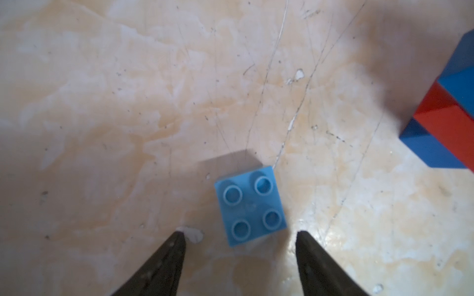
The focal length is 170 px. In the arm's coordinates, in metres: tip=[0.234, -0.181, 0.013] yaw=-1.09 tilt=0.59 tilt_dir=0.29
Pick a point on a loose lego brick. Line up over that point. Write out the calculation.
Loose lego brick: pixel (250, 206)
Going straight down, the gripper lands at: (239, 240)
Offset right in the picture ≈ 0.004 m
Offset up in the picture ≈ 0.021 m
Picture right, in the arm's axes = (cos(yaw), sin(yaw)) = (cos(-1.09), sin(-1.09)) = (0.462, -0.887)
Picture up, in the arm's axes = (-sin(yaw), cos(yaw)) = (0.887, 0.462)
Move = offset right × picture right + offset up × picture up = 0.004 × (0.462, -0.887) + 0.021 × (0.887, 0.462) = (0.020, 0.006) m
Goal = tip + move = (0.234, -0.181) + (0.020, 0.006) = (0.254, -0.175) m
Length of the move = √(0.020² + 0.006²) = 0.021 m
Already lined up (within 0.02 m)? 0.021 ≥ 0.02, so no
